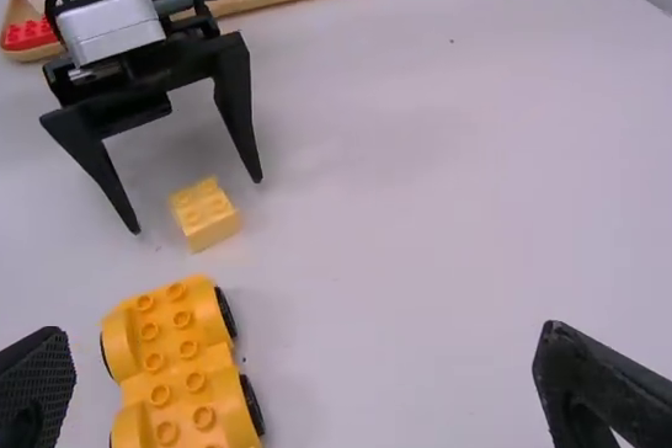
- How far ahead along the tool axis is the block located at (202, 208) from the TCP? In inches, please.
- Around 7.0 in.
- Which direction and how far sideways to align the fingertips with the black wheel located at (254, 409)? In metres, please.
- Left by 0.020 m.
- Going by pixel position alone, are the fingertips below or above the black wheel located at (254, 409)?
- Above.
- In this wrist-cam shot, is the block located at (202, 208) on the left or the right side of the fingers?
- Left.
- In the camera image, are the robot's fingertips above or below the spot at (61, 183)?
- Below.
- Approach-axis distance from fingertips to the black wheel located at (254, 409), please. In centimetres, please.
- Around 7.1 cm.
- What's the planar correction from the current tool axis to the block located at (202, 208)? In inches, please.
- Left by 2.3 in; down by 2.7 in.
